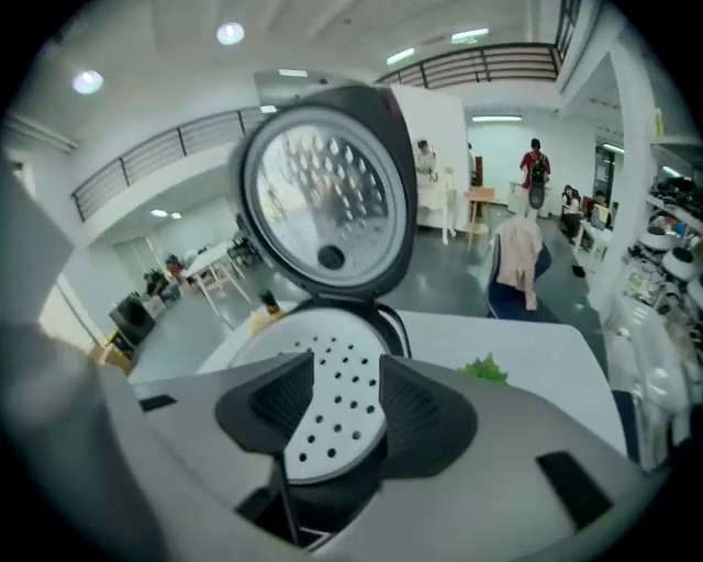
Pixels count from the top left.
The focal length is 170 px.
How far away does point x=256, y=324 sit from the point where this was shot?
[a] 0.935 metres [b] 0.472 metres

[b]

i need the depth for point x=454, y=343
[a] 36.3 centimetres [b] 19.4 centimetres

[a]

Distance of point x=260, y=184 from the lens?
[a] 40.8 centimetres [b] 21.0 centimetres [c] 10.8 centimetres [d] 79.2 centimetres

[b]

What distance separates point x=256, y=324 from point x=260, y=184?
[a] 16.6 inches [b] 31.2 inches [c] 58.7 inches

[a]

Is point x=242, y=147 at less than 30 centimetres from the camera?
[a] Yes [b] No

[a]

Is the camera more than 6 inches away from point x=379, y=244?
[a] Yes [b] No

[a]

